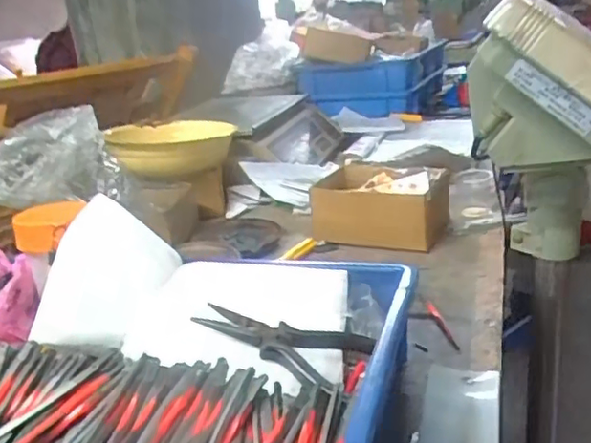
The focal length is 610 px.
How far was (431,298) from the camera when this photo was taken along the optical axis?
0.601 metres

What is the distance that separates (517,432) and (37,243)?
42.69 inches

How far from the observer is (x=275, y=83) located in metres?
1.416

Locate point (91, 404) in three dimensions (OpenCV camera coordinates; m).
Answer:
(-0.134, 0.120, 0.401)

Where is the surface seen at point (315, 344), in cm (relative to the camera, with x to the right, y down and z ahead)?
(1.6, 9.8, 49.1)

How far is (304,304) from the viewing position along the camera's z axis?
0.522 meters

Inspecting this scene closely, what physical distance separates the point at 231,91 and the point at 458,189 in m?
0.722

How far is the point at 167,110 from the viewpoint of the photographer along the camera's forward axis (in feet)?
3.988

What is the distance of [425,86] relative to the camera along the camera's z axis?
54.69 inches

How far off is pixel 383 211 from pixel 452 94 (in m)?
0.910

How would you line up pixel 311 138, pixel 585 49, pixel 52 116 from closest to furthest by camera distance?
1. pixel 585 49
2. pixel 52 116
3. pixel 311 138

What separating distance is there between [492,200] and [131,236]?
1.769 ft

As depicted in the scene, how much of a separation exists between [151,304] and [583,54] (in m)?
0.401

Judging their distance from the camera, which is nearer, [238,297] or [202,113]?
[238,297]

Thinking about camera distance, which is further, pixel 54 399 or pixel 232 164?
pixel 232 164

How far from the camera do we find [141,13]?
4.480ft

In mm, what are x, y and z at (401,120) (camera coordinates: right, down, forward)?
(218, -208, 1261)

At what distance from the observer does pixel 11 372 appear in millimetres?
432

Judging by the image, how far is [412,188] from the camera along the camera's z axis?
775 millimetres

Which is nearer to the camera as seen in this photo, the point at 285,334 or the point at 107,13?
the point at 285,334

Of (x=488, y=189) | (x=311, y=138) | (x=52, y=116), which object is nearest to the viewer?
(x=52, y=116)

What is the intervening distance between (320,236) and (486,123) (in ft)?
0.945

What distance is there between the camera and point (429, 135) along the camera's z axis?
4.023 ft
